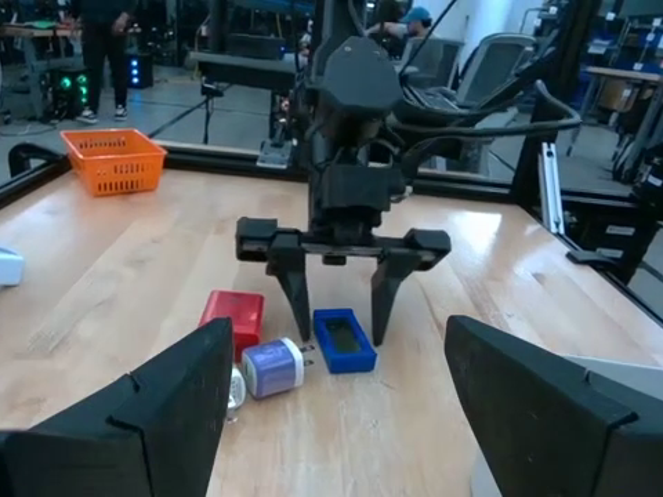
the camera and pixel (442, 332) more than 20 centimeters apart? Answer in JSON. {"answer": true}
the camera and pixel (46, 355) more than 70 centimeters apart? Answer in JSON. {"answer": false}
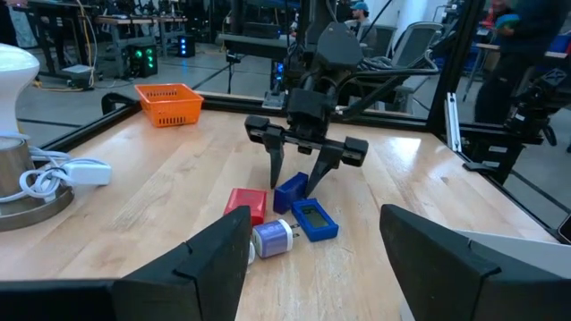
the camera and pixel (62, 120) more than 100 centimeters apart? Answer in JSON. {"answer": true}
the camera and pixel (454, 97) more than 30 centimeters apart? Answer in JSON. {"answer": true}
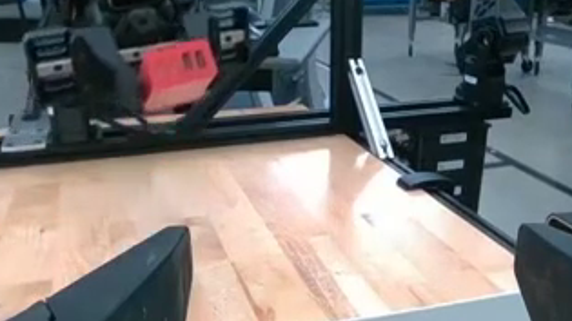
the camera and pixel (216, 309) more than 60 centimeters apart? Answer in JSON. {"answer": false}
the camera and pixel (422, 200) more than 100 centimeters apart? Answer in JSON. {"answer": false}
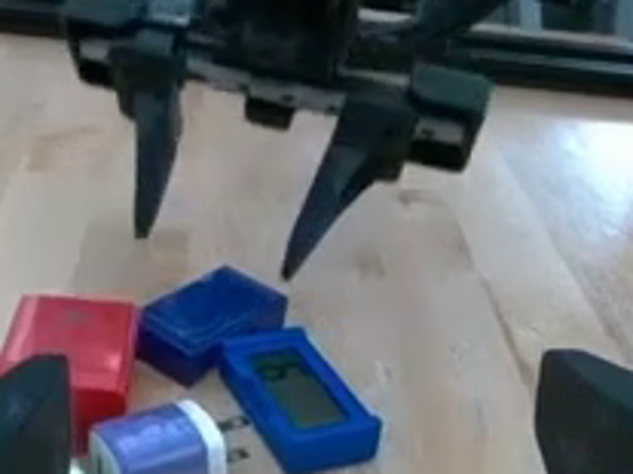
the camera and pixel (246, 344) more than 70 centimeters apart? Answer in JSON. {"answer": false}
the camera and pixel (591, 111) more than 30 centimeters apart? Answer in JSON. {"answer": true}
